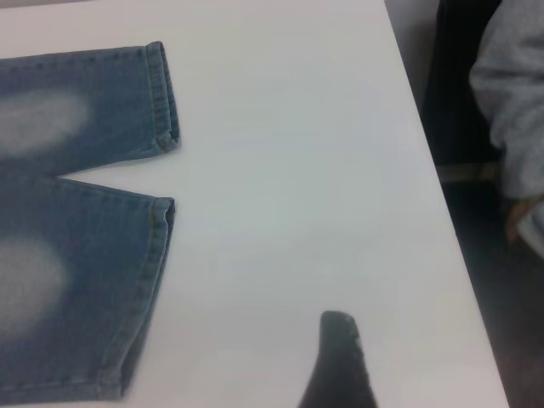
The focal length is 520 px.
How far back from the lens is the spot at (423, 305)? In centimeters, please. approximately 42.6 cm
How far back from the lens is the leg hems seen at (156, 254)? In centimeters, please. approximately 46.5 cm
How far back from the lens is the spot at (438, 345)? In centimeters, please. approximately 40.7 cm
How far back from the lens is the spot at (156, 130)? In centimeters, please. approximately 55.2 cm
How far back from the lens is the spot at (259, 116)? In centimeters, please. approximately 55.3 cm
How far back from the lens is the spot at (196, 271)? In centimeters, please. approximately 45.3 cm
